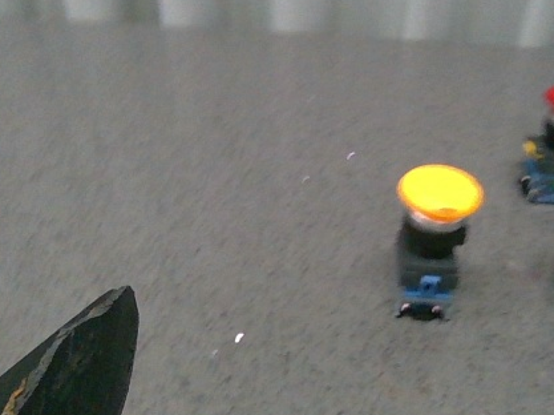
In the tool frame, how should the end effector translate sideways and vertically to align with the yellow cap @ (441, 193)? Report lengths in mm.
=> Move the gripper 57 mm right and 55 mm down.
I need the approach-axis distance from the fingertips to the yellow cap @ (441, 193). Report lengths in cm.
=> 13.3 cm.
